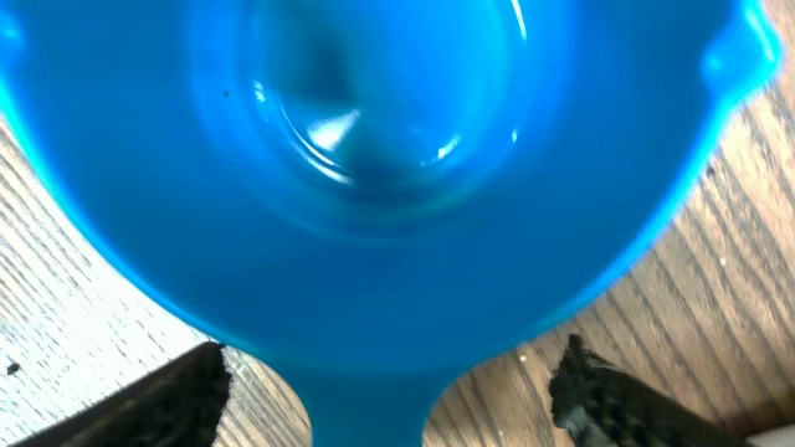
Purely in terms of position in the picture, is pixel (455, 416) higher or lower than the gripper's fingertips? Lower
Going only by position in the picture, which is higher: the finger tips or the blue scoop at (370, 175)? The blue scoop at (370, 175)
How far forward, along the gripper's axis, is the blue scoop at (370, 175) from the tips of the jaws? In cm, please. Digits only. 2.1
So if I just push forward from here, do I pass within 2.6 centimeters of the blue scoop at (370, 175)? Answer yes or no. No
